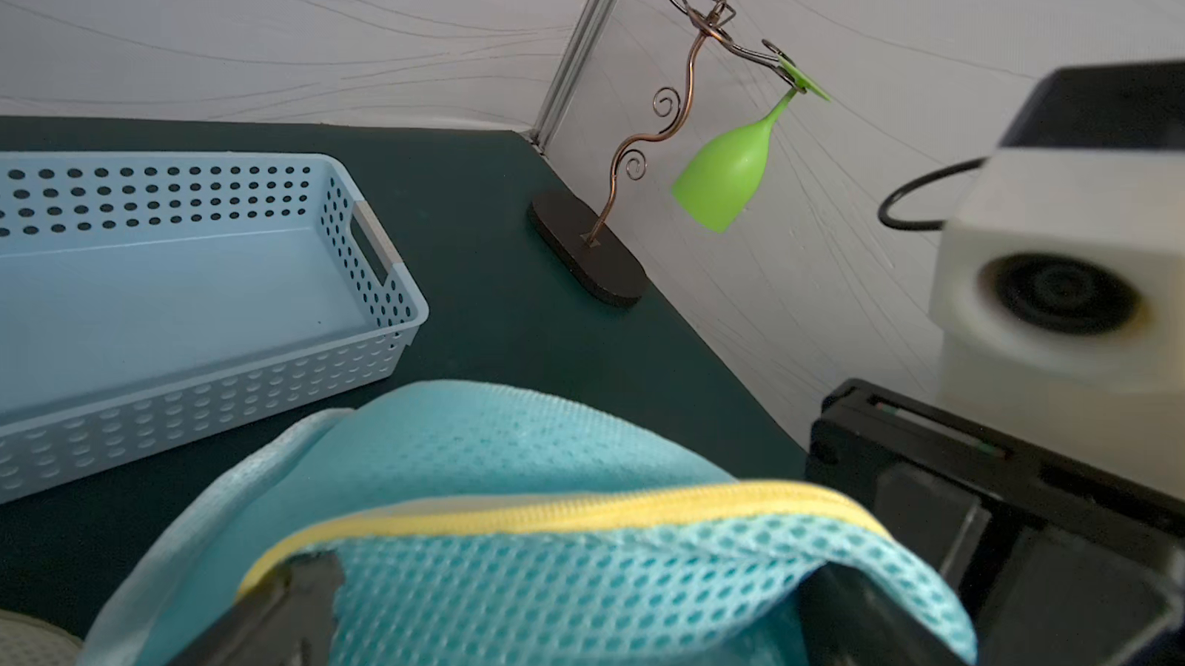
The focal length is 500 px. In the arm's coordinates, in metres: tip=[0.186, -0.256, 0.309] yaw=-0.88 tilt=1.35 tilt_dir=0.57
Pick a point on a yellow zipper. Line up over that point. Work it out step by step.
Yellow zipper: at (696, 505)
Spot straight below the gripper: (566, 583)
Error right in the image ≈ 0.008 m
Error up in the image ≈ 0.002 m
Image right, in the arm's axes = (cos(yaw), sin(yaw)) = (cos(-0.88), sin(-0.88)) = (0.637, -0.771)
Image up, in the arm's axes = (-sin(yaw), cos(yaw)) = (0.771, 0.637)
Move = error right · image right + error up · image up = 0.008 · (0.637, -0.771) + 0.002 · (0.771, 0.637) = (0.007, -0.005) m
Target = tip + move = (0.186, -0.256) + (0.007, -0.005) = (0.193, -0.261) m
Length of the move = √(0.007² + (-0.005)²) = 0.009 m
Lined up before the move (within 0.02 m)? 0.009 < 0.02, so yes
